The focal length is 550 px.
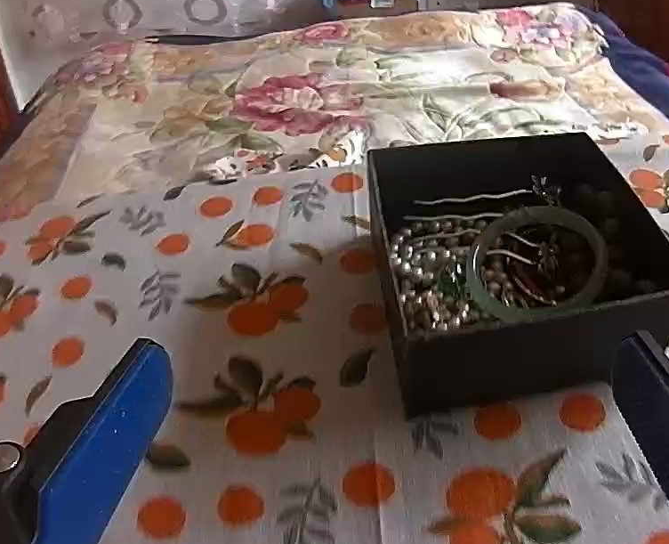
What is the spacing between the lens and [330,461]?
0.22m

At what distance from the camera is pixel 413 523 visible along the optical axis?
19.7 cm

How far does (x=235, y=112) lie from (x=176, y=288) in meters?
0.82

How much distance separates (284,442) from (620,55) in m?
1.28

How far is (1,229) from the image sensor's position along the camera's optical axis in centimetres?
35.2

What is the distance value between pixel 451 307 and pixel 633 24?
2.04 meters

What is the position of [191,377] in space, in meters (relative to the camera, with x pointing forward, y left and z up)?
(0.257, 0.069, -0.052)

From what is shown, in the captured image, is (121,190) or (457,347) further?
(121,190)

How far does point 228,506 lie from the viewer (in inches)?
8.24

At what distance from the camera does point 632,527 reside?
17.9 centimetres

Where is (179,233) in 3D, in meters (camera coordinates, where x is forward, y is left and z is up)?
(0.334, 0.098, 0.022)

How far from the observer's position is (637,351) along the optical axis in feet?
0.32

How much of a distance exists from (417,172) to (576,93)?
2.924 ft

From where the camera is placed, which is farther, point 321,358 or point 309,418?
point 321,358

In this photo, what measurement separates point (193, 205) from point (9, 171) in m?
0.70

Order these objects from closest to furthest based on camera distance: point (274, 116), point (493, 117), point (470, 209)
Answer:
point (470, 209), point (493, 117), point (274, 116)

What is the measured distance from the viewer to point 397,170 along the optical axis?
0.29m

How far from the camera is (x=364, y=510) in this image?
0.670 ft

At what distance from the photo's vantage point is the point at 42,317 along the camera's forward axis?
28.9 centimetres

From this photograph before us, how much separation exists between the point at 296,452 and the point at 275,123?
846 mm

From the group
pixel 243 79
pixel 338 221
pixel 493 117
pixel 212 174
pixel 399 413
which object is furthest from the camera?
pixel 243 79

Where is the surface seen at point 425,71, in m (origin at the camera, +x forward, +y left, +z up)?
(1.109, -0.193, 0.428)
